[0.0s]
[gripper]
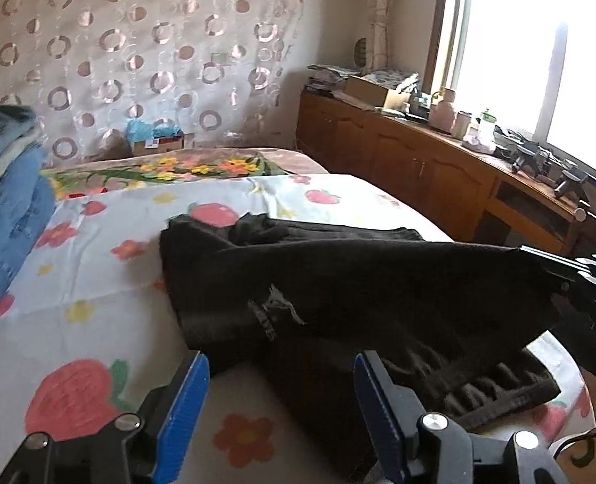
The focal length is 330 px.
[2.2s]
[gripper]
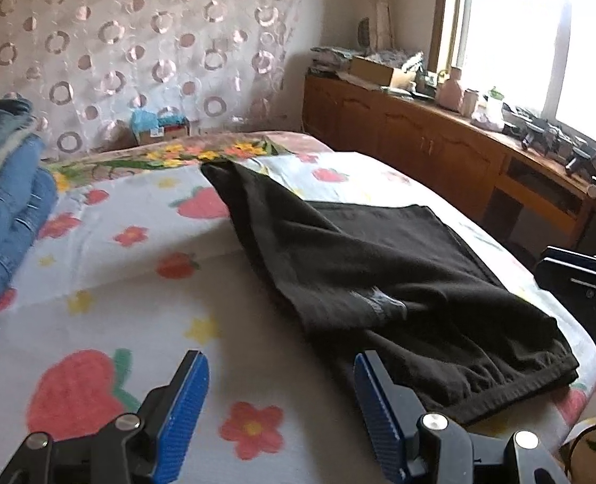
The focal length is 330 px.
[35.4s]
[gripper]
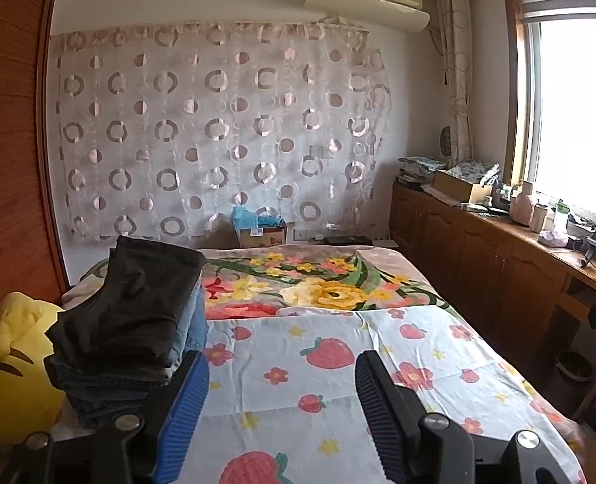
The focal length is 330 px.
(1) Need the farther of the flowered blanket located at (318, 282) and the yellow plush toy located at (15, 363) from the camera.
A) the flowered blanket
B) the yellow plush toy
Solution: A
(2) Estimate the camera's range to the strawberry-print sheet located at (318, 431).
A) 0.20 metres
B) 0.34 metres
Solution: B
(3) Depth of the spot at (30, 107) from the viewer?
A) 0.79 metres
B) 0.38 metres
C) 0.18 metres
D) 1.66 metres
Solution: A
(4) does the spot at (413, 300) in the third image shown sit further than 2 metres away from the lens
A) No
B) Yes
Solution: A
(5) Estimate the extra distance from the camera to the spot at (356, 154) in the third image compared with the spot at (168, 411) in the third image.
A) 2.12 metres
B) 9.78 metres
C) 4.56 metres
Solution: A
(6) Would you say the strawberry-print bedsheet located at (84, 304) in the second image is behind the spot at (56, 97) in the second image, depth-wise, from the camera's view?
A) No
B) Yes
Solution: A
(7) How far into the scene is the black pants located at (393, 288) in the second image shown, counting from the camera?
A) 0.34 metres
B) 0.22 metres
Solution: B
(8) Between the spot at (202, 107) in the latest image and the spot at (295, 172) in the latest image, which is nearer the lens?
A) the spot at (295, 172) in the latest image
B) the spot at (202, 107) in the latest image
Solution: B
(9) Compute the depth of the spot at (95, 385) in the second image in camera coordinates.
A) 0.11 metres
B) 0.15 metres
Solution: B
